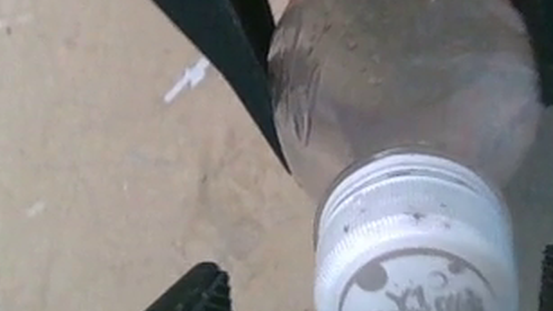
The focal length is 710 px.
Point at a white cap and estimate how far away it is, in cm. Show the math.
Pixel: (417, 281)
Edges: (317, 267), (514, 267)
Size in the image = 514 − 317 = 197 px
True size ≈ 2.7 cm
Depth = focal length × true size ÷ size in the image = 710 × 2.7 ÷ 197 = 9.7 cm
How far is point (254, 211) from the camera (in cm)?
32.7
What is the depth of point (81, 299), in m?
0.30
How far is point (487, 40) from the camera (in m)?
0.16
